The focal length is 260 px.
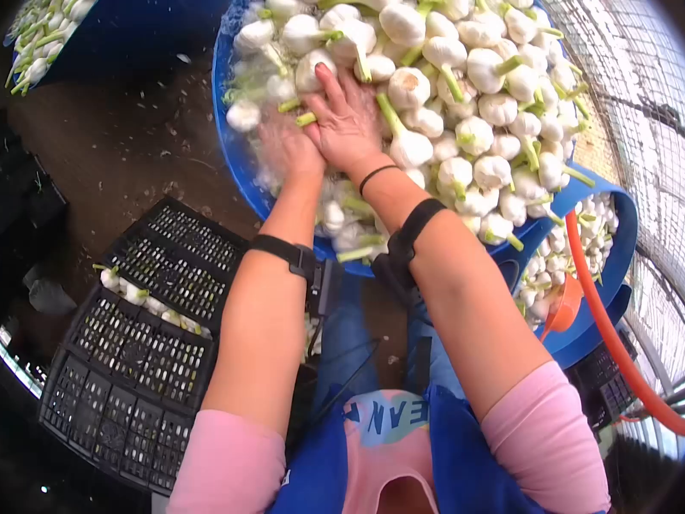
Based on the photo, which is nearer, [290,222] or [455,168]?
[290,222]

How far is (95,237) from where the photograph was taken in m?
1.038

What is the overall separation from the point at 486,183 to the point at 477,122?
8.9 centimetres

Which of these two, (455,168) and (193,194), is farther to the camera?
(193,194)

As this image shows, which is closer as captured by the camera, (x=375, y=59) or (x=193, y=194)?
(x=375, y=59)

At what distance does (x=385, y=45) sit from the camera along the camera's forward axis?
0.247 m

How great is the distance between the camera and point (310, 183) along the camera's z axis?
32.7cm

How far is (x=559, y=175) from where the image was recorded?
272 mm

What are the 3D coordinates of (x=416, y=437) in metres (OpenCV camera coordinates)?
(0.069, 0.165, 0.192)

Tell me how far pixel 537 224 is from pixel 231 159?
0.538m

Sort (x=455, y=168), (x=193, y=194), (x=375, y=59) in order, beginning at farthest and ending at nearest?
(x=193, y=194) > (x=455, y=168) > (x=375, y=59)

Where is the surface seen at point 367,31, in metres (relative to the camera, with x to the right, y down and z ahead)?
(0.030, -0.253, 0.213)

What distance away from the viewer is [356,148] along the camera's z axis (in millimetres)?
316

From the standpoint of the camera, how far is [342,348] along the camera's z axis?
1.935 feet

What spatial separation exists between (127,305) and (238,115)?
61.3 cm

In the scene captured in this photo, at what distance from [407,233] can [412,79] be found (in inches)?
7.07

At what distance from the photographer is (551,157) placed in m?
0.276

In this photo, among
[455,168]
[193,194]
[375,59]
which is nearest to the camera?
[375,59]

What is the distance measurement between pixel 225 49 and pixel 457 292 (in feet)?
1.268

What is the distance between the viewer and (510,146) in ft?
0.946

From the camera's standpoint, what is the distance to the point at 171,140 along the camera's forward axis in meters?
0.750

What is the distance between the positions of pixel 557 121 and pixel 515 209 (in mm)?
169

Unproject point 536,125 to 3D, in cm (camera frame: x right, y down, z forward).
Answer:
(27.3, -18.2, 25.7)
